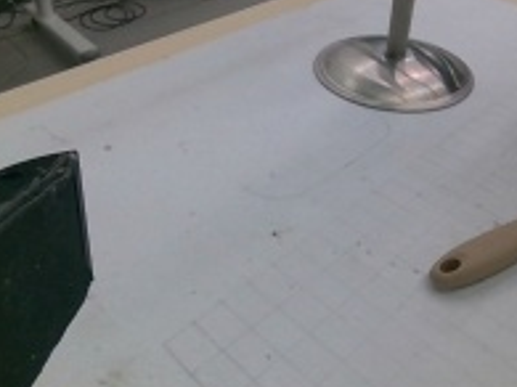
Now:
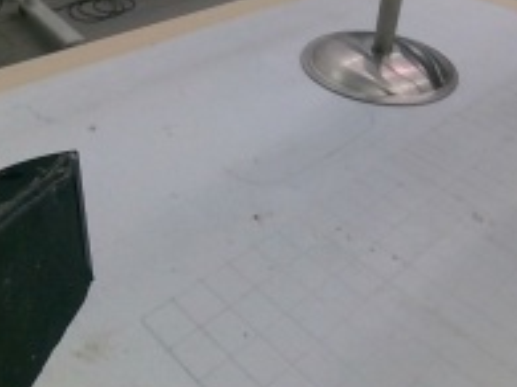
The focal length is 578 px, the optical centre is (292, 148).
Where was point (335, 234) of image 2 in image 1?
[355, 249]
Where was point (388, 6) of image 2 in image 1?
[400, 9]
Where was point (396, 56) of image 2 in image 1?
[409, 61]
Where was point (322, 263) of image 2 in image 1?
[342, 280]
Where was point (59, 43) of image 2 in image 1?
[72, 55]
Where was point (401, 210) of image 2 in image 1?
[421, 221]
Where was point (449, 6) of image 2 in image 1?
[462, 6]
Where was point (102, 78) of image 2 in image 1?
[115, 95]
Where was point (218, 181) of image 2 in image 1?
[235, 198]
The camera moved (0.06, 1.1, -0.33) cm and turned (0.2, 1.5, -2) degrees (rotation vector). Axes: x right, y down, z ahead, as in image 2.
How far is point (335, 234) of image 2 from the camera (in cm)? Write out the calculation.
Same point in image 1: (355, 249)
Lens distortion: small
Without the rotation = (355, 249) rotated by (-0.2, -1.5, 2) degrees = (336, 253)
Shift in y = 253 - 234 = 19 px
Pixels from centre = 253 - 148 = 105 px
Depth = (focal length × move down - pixels from centre × move ahead) / shift = (578 × 1.1 - 105 × (-0.33)) / 19 = (635.8 - (-34.65)) / 19 = 670.45 / 19 = 35.3 cm
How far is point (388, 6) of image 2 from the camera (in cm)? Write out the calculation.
Same point in image 1: (400, 9)
Lens distortion: small
Without the rotation = (400, 9) rotated by (-0.2, -1.5, 2) degrees = (389, 15)
Shift in y = 15 - 6 = 9 px, too small to triangulate
Depth ≈ 51.8 cm
